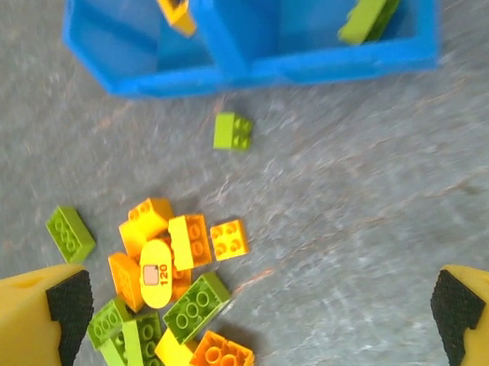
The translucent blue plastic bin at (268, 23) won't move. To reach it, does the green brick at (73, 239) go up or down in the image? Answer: up
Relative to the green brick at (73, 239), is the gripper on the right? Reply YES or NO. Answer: YES
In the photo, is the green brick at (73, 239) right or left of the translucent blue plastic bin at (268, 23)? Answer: left
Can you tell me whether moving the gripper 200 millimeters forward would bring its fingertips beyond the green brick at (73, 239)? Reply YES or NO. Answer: NO
